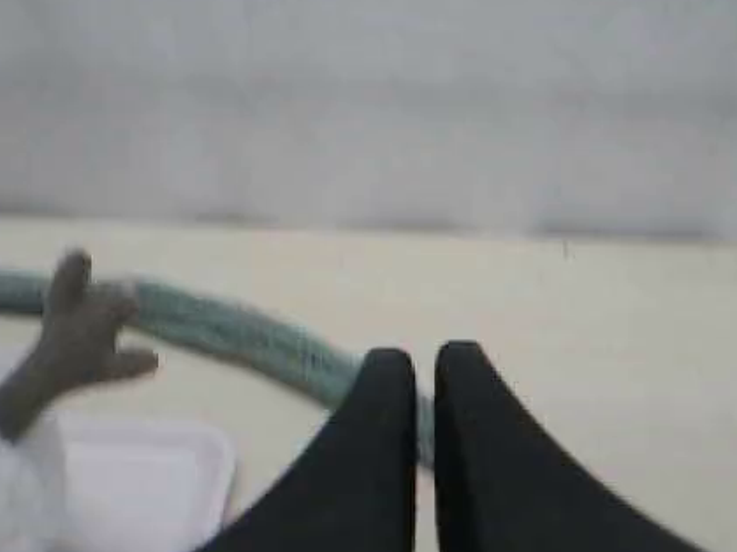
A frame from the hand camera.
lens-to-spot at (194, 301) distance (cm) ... 61.1
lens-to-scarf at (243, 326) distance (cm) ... 58.3
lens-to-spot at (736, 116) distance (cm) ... 69.8
